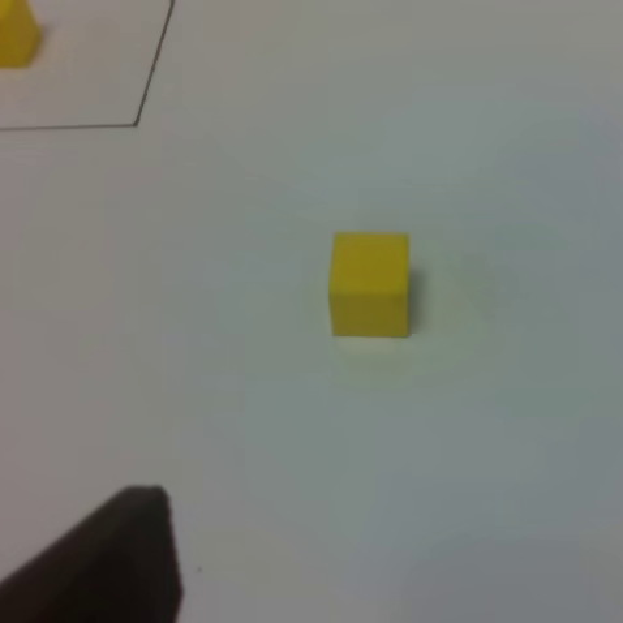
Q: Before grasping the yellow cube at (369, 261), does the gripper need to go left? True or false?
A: True.
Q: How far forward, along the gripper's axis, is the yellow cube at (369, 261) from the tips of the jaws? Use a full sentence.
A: The fingertips would come level with the yellow cube at (369, 261) after a forward move of 0.277 meters.
